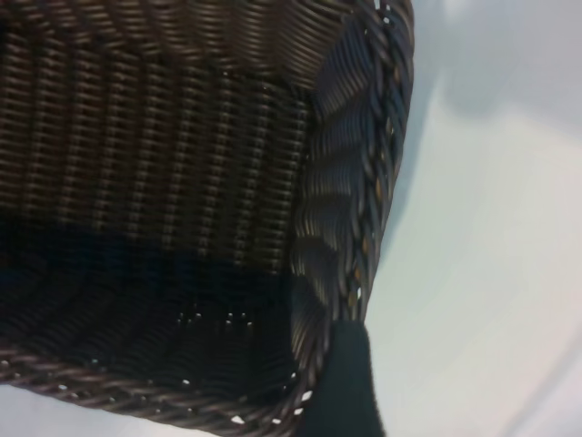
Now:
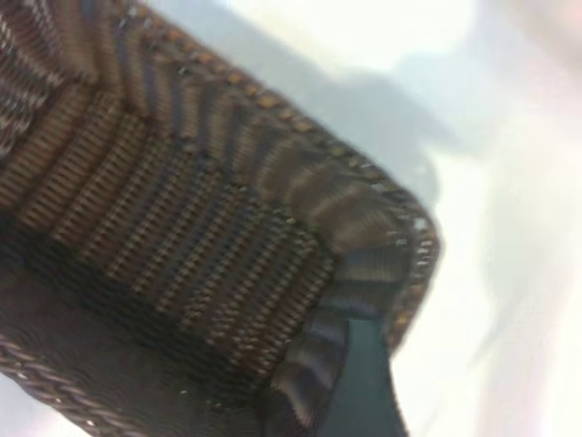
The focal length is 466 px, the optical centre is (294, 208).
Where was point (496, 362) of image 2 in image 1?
out of view
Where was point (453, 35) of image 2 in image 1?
out of view
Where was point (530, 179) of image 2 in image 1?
out of view
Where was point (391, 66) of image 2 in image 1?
out of view
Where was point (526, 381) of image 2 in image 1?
out of view
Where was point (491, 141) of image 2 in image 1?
out of view
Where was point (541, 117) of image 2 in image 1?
out of view
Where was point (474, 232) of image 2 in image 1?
out of view
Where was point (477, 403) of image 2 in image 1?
out of view
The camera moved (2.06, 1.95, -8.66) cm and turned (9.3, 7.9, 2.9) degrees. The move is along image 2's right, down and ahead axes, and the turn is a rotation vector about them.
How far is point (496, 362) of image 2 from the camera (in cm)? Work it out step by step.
Match in image 1: out of view, so can't triangulate
Depth ≈ 37.5 cm
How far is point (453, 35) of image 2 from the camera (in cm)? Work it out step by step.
Match in image 1: out of view, so can't triangulate
Depth ≈ 39.7 cm
